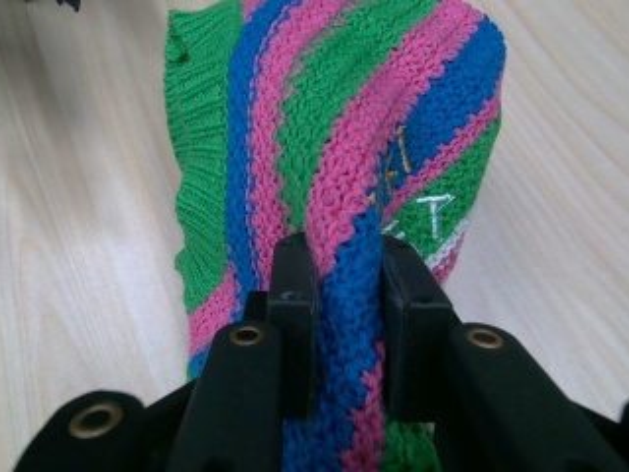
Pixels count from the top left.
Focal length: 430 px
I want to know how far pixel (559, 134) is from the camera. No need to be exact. roughly 23 centimeters
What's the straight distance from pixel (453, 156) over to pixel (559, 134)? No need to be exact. roughly 15 centimeters
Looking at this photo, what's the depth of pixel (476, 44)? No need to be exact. roughly 12 centimeters
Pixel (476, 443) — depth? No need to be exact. roughly 6 centimeters
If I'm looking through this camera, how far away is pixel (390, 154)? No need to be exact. roughly 10 centimeters
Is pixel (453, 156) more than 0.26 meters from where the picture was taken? no
